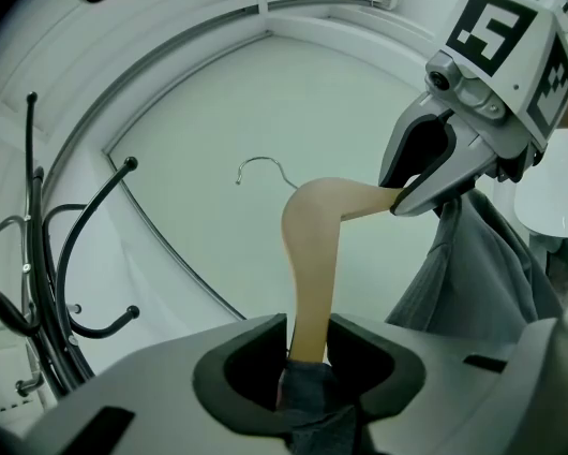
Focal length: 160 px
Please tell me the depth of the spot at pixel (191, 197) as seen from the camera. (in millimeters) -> 588
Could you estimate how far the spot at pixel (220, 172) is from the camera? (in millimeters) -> 602
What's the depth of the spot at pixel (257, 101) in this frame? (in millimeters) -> 647
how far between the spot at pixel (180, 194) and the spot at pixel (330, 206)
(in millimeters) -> 660
